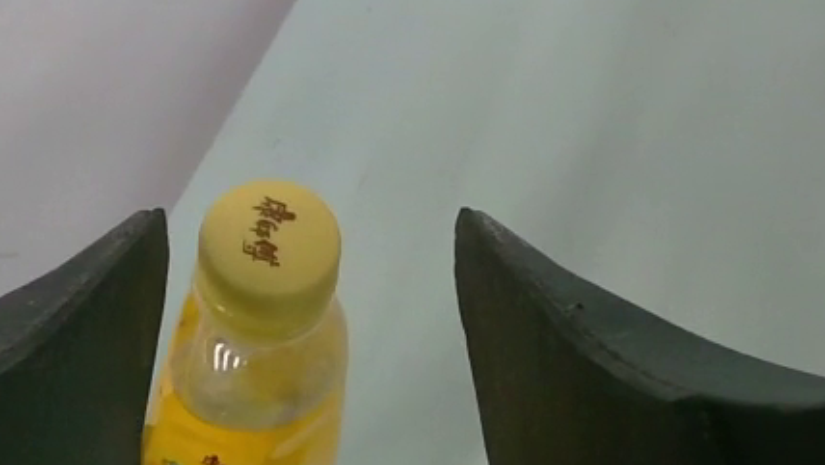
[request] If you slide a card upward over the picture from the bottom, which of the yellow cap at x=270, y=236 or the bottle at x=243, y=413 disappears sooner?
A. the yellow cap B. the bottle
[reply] B
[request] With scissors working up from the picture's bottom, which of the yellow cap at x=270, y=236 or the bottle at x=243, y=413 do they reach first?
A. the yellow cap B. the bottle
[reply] B
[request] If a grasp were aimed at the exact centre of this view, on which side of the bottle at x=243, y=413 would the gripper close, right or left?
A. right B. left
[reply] A
